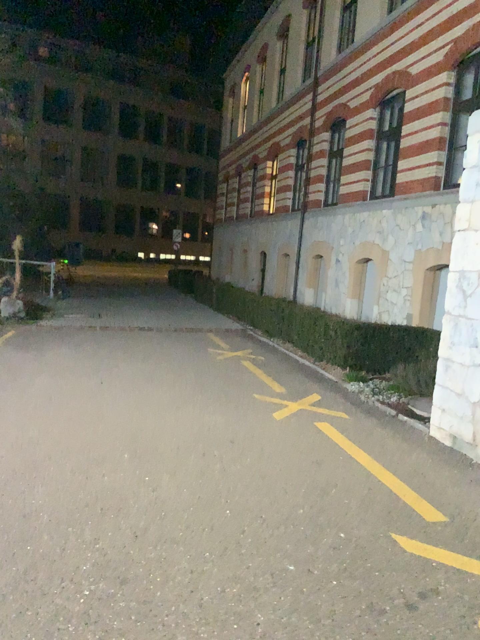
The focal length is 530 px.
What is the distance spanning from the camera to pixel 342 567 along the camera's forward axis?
2.77 meters

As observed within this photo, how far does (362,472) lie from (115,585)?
2.19m

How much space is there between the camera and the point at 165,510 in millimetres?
3312

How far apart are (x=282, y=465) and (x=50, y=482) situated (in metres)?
1.72

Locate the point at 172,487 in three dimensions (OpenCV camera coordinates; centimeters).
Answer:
(-46, 120, 365)

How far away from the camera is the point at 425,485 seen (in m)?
3.91

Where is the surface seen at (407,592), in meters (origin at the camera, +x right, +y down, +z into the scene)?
(0.82, 1.36, 2.58)

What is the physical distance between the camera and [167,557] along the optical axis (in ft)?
9.18

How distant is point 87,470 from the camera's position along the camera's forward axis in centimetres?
385

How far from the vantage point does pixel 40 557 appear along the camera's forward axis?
2.73 metres

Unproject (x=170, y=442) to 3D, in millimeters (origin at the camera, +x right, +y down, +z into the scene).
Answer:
(-590, 1107, 4551)

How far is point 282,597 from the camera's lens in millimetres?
2523

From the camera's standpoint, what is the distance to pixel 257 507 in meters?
3.41

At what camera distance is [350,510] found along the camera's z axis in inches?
135
